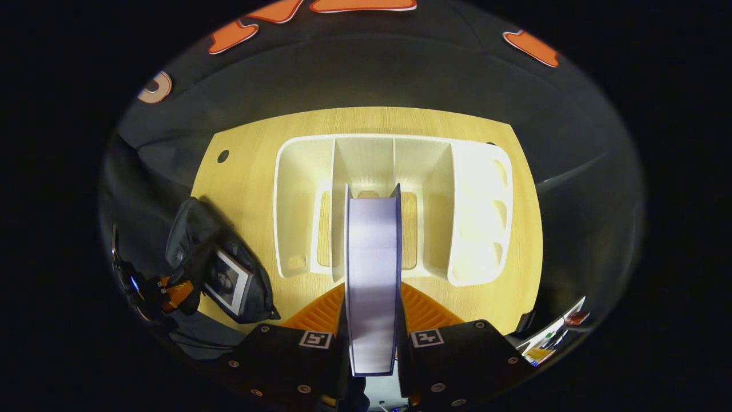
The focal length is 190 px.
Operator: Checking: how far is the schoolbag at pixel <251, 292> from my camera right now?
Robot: 33.2 centimetres
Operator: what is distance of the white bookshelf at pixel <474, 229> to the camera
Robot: 22.4 centimetres
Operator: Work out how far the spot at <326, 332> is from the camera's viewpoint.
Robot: 6.6 centimetres
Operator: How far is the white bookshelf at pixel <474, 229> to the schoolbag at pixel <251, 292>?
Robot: 47.6 centimetres
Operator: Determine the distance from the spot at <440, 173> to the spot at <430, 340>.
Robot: 27.1 centimetres
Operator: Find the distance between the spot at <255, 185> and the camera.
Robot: 42.5 centimetres
